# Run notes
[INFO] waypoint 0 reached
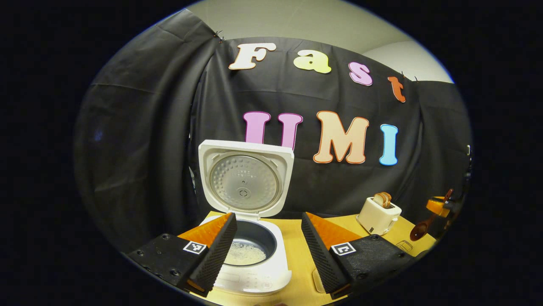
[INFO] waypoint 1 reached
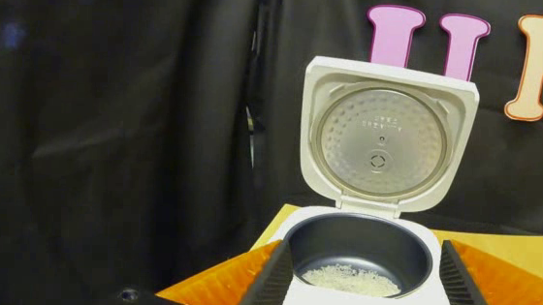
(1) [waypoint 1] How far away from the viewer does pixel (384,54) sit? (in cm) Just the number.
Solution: 70.1
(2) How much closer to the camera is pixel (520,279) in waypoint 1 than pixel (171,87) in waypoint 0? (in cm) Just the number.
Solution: 34.3
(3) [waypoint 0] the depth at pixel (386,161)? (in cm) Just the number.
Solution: 59.6
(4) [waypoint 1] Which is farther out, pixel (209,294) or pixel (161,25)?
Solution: pixel (161,25)
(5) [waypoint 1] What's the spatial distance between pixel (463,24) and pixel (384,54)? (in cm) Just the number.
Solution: 22.2
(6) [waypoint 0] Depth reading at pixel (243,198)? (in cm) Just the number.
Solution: 35.3
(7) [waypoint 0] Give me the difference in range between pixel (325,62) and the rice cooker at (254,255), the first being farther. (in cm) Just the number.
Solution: 28.7
